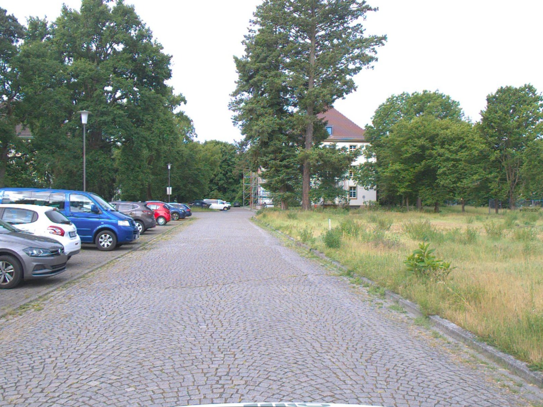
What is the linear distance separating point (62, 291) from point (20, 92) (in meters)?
54.8

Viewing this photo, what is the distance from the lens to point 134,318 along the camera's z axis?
7.34m

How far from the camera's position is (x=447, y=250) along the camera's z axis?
1522 cm

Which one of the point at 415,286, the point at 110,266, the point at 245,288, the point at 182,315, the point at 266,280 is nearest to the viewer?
the point at 182,315

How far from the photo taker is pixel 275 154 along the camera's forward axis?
60510 mm

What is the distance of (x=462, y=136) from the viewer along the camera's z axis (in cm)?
6094

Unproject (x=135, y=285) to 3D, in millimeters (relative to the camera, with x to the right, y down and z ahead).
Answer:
(-2564, 1471, 10277)

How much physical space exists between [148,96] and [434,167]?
34.9 metres

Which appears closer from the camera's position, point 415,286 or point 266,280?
point 415,286

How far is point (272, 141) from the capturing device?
59361mm

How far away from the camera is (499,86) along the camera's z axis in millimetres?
50149

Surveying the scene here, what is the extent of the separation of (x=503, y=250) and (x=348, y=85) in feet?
139

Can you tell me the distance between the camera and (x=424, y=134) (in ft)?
210

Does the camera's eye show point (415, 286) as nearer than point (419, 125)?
Yes

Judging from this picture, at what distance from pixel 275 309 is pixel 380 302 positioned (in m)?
1.98

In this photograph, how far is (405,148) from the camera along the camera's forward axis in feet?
210

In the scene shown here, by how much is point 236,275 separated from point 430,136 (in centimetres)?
5717

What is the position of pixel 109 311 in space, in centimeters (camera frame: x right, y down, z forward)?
(-237, 151, 797)

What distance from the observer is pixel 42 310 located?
8333 millimetres

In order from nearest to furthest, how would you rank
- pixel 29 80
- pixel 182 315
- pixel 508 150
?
pixel 182 315
pixel 508 150
pixel 29 80

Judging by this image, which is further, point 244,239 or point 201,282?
point 244,239

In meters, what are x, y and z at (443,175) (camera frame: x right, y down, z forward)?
(18.33, -2.87, 58.93)

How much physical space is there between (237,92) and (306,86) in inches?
311
